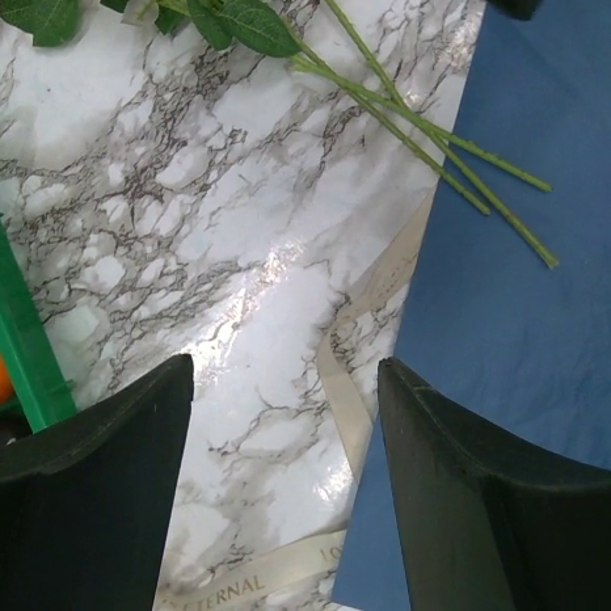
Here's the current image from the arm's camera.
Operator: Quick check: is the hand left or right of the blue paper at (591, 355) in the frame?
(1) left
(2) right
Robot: (1) left
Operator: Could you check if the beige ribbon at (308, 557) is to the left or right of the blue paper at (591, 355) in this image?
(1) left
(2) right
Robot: (1) left
